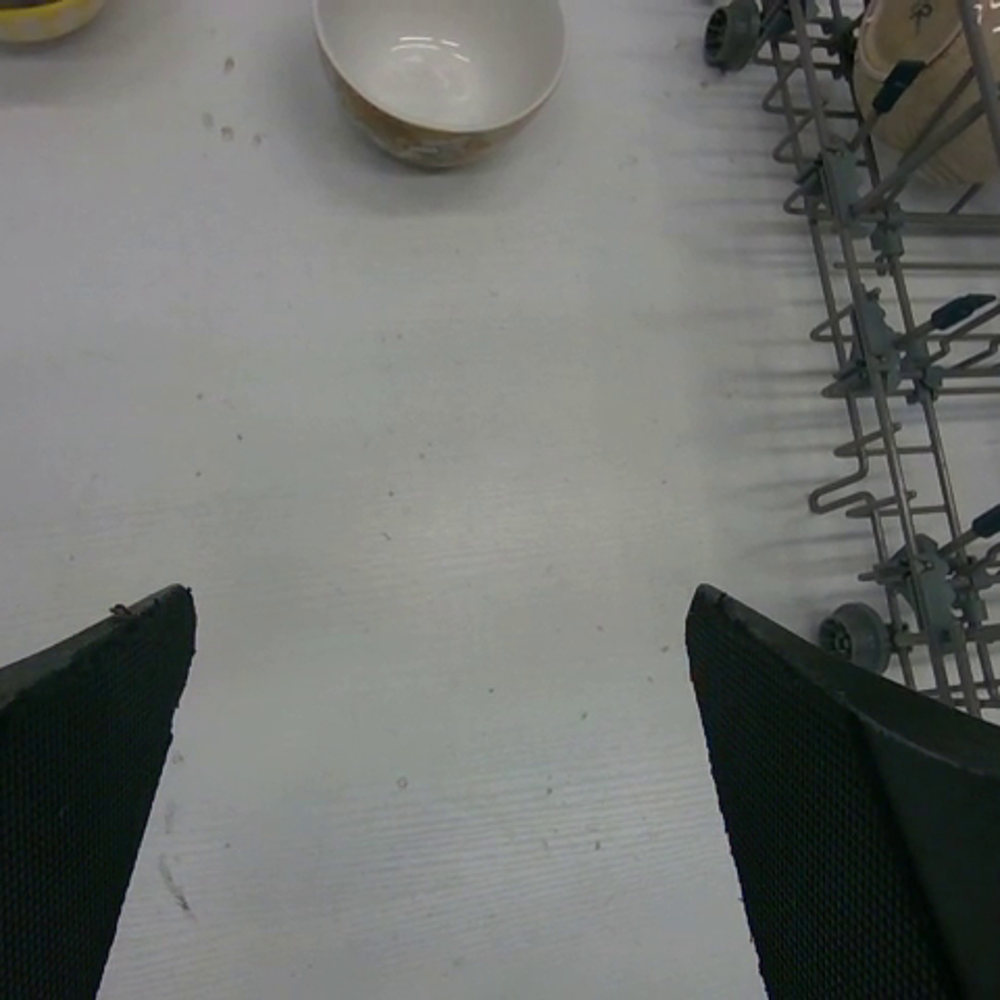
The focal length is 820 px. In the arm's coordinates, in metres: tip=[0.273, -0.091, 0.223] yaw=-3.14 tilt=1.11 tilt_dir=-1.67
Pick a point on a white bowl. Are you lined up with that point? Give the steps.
White bowl: at (442, 78)
Where the gripper would land, going straight down: (353, 686)
Gap right in the picture ≈ 0.031 m
Gap up in the picture ≈ 0.305 m
Picture right, in the arm's axes = (cos(yaw), sin(yaw)) = (cos(-3.14), sin(-3.14)) = (-1.000, -0.002)
Picture up, in the arm's axes = (-sin(yaw), cos(yaw)) = (0.002, -1.000)
Move = gap right × picture right + gap up × picture up = 0.031 × (-1.000, -0.002) + 0.305 × (0.002, -1.000) = (-0.030, -0.305) m
Target = tip + move = (0.273, -0.091) + (-0.030, -0.305) = (0.243, -0.396) m
Length of the move = √((-0.030)² + (-0.305)²) = 0.306 m
Lined up (within 0.02 m)? 0.306 ≥ 0.02, so no
